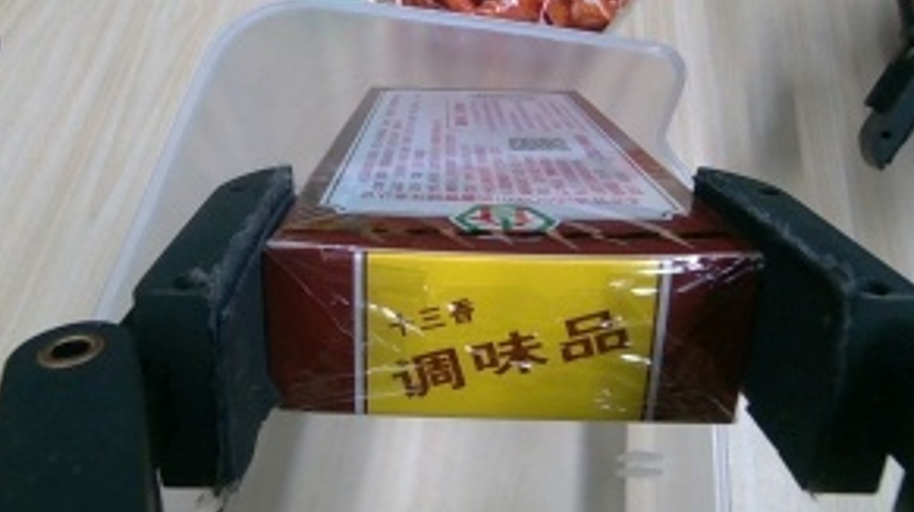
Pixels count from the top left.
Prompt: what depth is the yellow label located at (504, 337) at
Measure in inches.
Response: The z-distance from the camera to the yellow label located at (504, 337) is 3 inches.

